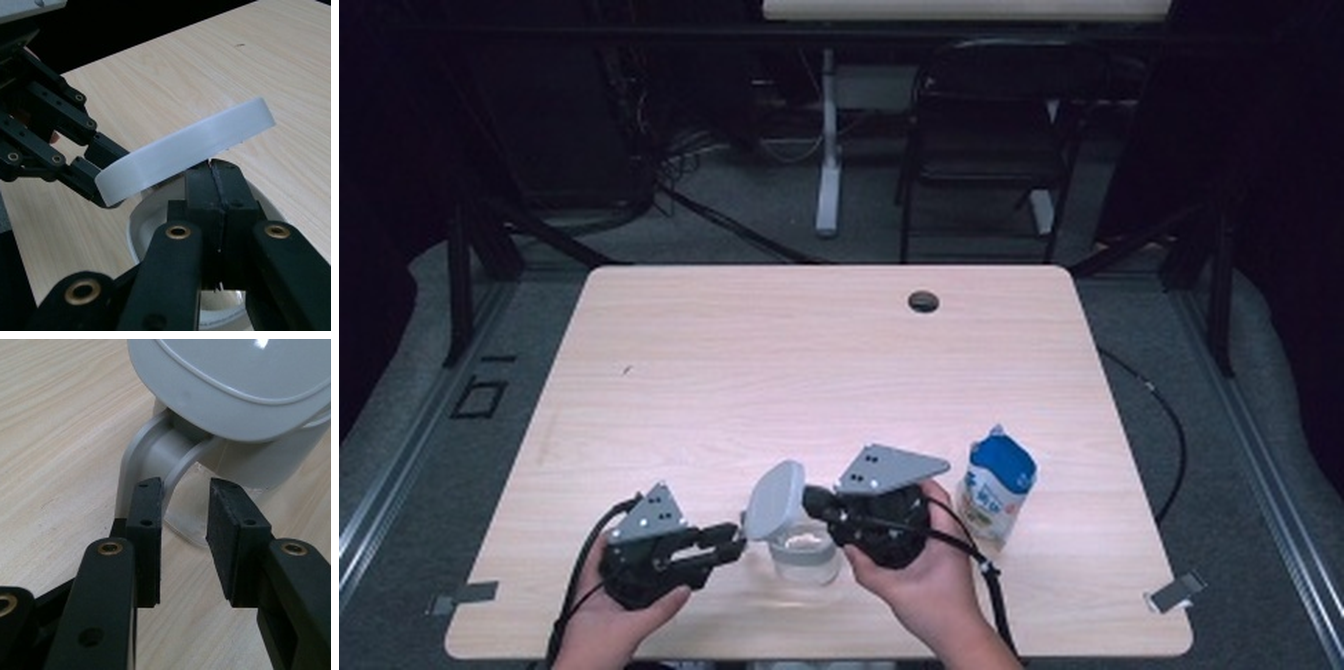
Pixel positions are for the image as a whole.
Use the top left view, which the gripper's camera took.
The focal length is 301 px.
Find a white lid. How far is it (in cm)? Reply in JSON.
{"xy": [185, 151], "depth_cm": 10.3}
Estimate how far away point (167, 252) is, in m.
0.07
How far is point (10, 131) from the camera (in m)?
0.17
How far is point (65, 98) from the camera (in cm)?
20.4
